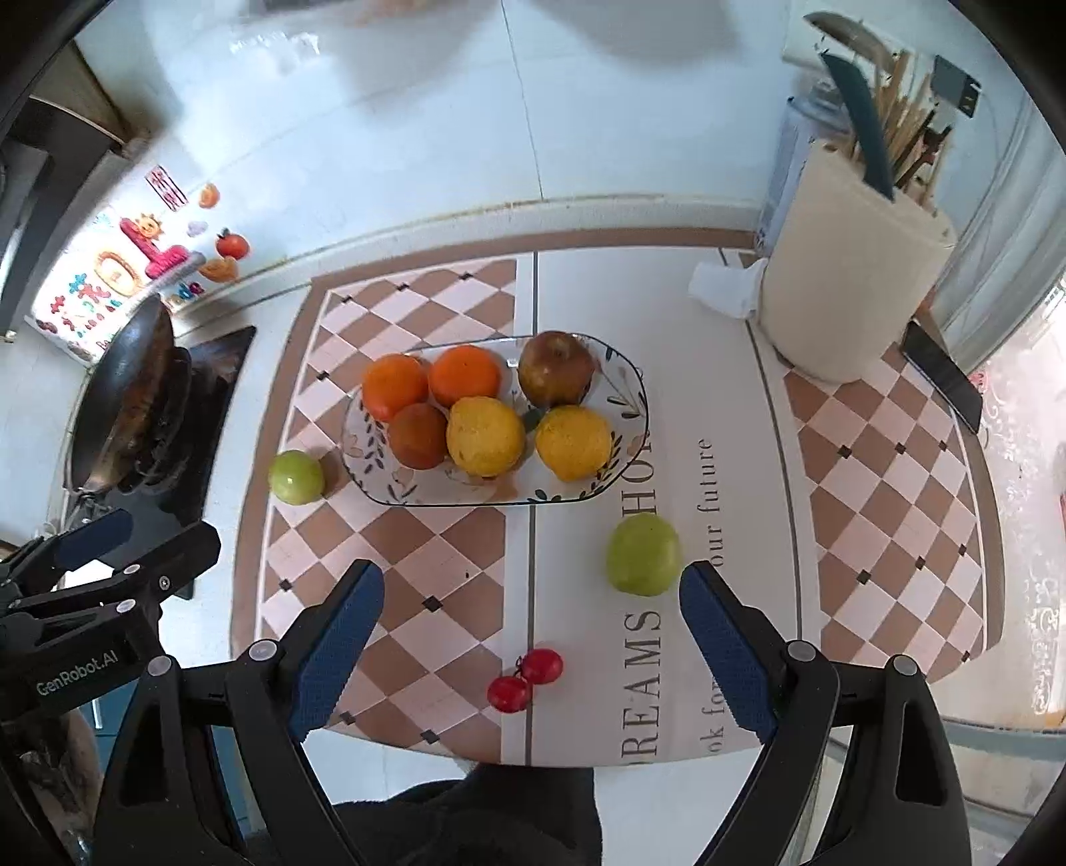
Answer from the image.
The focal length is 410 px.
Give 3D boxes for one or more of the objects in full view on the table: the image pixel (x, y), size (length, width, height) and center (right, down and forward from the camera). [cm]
- green apple: [296, 477]; [5.0, 4.7, 4.8]; [-22.4, 4.5, 35.7] cm

